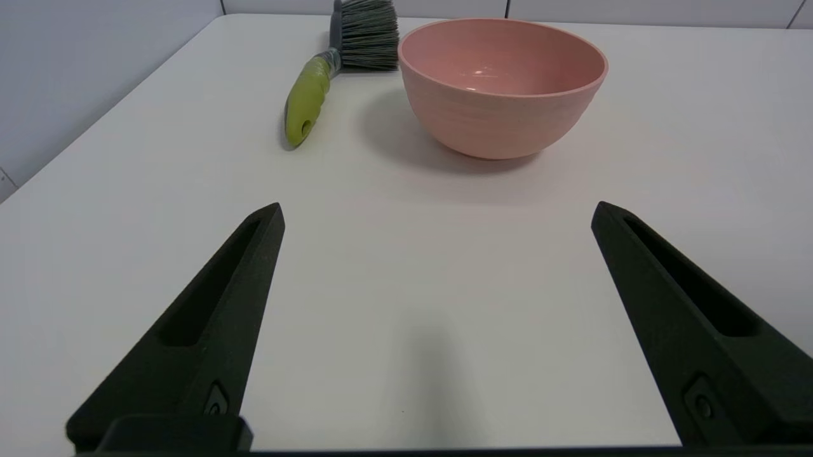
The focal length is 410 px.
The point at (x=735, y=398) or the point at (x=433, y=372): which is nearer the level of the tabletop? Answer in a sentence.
It's the point at (x=433, y=372).
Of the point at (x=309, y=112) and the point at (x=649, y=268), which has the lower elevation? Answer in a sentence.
The point at (x=309, y=112) is lower.
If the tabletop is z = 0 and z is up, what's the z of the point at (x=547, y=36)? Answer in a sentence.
Its height is 6.8cm.
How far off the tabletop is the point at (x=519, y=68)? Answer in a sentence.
It's 4.1cm up.
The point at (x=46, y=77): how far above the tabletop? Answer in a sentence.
Its height is 4.5cm.
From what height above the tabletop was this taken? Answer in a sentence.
The camera is at 18.0cm.
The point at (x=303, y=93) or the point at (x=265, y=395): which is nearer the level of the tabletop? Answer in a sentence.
The point at (x=265, y=395) is lower.
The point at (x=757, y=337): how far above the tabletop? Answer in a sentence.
Its height is 11.6cm.
